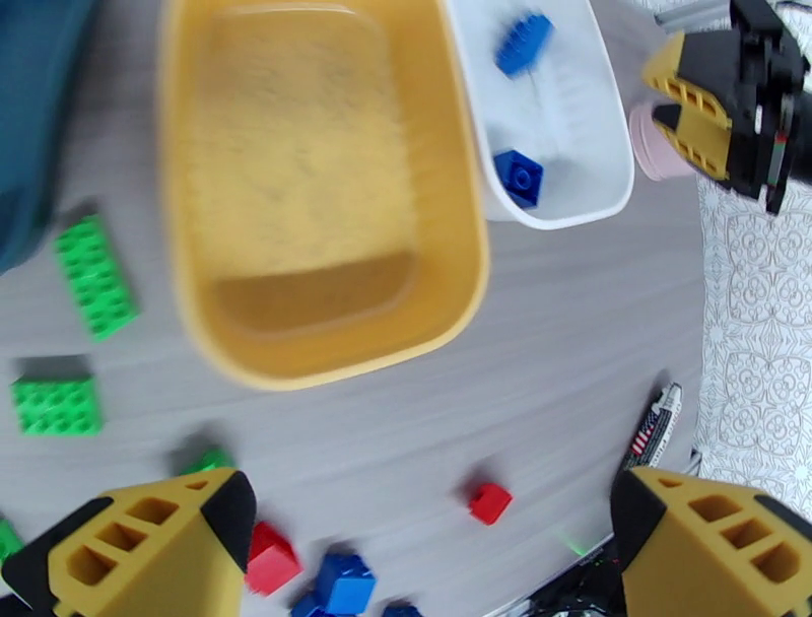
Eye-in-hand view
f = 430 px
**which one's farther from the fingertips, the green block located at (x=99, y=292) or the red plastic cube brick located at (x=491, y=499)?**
The red plastic cube brick

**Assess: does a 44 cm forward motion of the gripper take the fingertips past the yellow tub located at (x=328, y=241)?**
Yes

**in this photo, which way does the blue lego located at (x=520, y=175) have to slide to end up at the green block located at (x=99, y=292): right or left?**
Left

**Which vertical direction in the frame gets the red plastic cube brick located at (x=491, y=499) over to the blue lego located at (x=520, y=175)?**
Up

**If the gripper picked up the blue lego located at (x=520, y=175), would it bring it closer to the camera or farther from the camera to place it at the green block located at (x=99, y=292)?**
Closer

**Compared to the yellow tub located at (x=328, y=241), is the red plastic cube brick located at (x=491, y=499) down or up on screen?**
Down

